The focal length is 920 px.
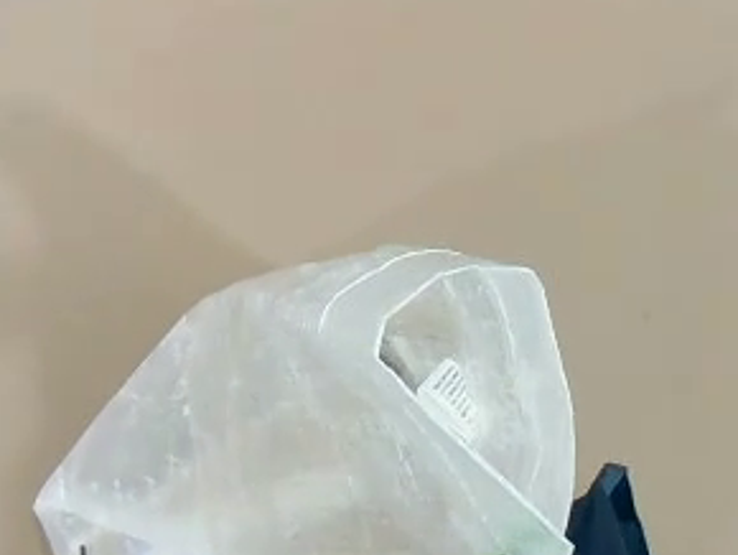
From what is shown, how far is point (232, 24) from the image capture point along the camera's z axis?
1.218ft

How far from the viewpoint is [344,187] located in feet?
1.31

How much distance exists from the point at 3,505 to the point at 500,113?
0.916 feet

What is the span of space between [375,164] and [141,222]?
0.10m

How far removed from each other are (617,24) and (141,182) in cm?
24.9

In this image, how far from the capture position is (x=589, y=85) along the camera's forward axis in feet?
1.47

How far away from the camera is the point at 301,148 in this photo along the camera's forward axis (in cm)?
39.0

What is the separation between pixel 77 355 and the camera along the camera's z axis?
0.36m

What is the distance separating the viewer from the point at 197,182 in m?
0.37

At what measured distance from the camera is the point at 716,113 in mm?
485

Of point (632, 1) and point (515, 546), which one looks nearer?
point (515, 546)

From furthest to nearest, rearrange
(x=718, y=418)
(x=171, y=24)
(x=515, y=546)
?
(x=718, y=418), (x=171, y=24), (x=515, y=546)

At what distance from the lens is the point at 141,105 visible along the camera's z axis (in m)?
0.36

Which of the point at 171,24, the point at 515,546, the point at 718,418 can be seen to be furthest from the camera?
the point at 718,418

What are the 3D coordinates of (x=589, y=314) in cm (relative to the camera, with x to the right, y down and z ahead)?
(11.1, 1.8, 46.0)

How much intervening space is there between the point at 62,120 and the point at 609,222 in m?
0.27

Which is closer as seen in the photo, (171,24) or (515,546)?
(515,546)

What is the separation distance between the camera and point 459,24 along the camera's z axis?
41.3cm

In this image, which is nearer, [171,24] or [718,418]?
[171,24]

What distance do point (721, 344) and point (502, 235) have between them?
0.17 metres

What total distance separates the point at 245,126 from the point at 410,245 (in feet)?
0.30

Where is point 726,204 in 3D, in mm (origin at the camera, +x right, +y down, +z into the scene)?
(201, -43, 495)

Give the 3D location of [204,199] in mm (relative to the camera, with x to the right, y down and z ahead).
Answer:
(-68, -32, 375)
